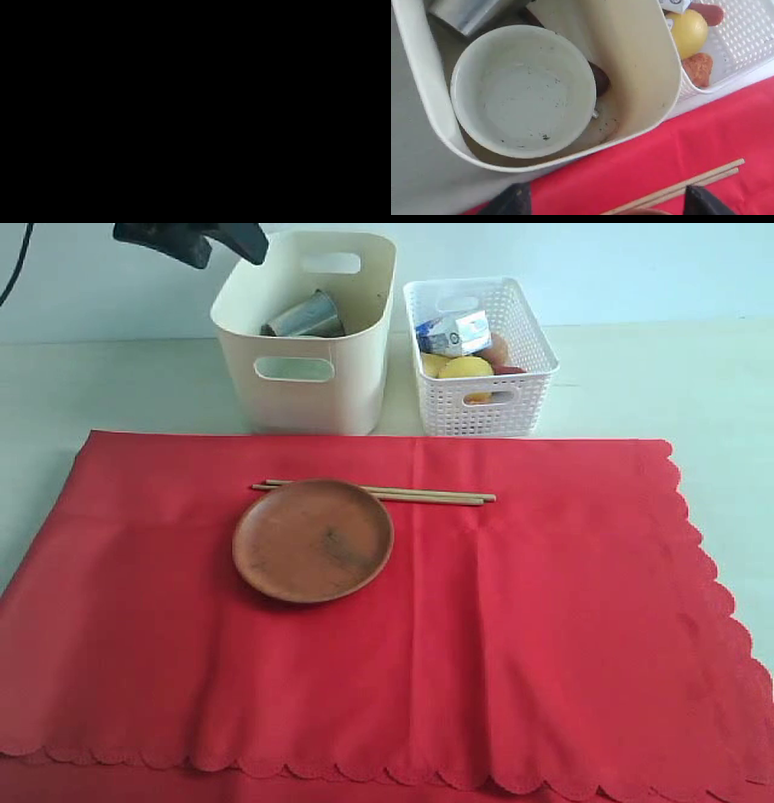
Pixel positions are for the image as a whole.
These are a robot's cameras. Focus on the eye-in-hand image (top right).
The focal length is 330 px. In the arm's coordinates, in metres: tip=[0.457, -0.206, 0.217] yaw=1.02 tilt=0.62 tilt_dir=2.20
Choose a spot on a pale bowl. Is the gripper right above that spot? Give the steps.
Pale bowl: at (523, 90)
Where the gripper would land: (546, 196)
Error right in the image ≈ -0.028 m
Error up in the image ≈ 0.109 m
Image right, in the arm's axes = (cos(yaw), sin(yaw)) = (cos(1.02), sin(1.02)) = (0.523, 0.852)
Image up, in the arm's axes = (-sin(yaw), cos(yaw)) = (-0.852, 0.523)
Move = error right × image right + error up × image up = -0.028 × (0.523, 0.852) + 0.109 × (-0.852, 0.523) = (-0.108, 0.033) m
New position = tip + move = (0.457, -0.206) + (-0.108, 0.033) = (0.349, -0.173) m
Length of the move = √((-0.108)² + 0.033²) = 0.113 m
Lined up (within 0.02 m)? 0.113 ≥ 0.02, so no
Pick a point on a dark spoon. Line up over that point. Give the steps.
Dark spoon: at (600, 80)
Where the gripper would land: (546, 196)
Error right in the image ≈ 0.052 m
Error up in the image ≈ 0.124 m
Image right, in the arm's axes = (cos(yaw), sin(yaw)) = (cos(1.02), sin(1.02)) = (0.523, 0.852)
Image up, in the arm's axes = (-sin(yaw), cos(yaw)) = (-0.852, 0.523)
Move = error right × image right + error up × image up = 0.052 × (0.523, 0.852) + 0.124 × (-0.852, 0.523) = (-0.078, 0.109) m
New position = tip + move = (0.457, -0.206) + (-0.078, 0.109) = (0.379, -0.097) m
Length of the move = √((-0.078)² + 0.109²) = 0.134 m
Lined up already (within 0.02 m)? 0.134 ≥ 0.02, so no
